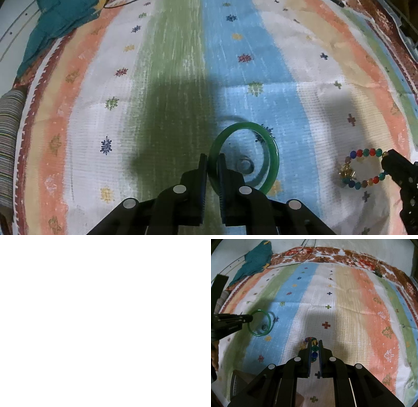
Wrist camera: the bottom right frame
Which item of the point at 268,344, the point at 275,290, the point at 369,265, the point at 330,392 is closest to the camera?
the point at 330,392

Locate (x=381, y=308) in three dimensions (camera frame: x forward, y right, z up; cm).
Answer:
(22.5, 24.1, 5.2)

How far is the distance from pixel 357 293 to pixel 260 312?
350 millimetres

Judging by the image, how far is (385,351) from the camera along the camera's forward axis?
0.151 metres

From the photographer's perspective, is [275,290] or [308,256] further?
[308,256]

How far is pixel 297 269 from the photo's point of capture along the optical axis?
1.310 feet

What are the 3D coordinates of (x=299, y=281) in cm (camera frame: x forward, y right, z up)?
(31.9, -6.5, 17.5)

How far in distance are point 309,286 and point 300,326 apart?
168 millimetres

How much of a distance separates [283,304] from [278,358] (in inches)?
6.44

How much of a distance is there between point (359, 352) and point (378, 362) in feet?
0.217

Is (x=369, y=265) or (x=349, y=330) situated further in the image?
(x=369, y=265)

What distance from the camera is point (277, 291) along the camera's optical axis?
0.954 ft

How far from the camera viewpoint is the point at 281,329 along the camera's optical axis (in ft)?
0.662

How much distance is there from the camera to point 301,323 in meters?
0.207

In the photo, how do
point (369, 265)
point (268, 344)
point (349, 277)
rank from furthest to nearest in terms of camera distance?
1. point (369, 265)
2. point (349, 277)
3. point (268, 344)

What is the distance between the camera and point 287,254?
0.575 metres

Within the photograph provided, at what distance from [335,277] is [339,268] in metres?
0.131

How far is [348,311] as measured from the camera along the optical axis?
217 mm

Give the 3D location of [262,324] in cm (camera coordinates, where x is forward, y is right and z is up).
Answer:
(21.4, -15.6, -0.4)

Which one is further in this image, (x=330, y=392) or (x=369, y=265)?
(x=369, y=265)

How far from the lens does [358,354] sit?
157mm

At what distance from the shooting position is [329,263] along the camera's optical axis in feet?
1.466

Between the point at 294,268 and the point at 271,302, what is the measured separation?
29.2 cm
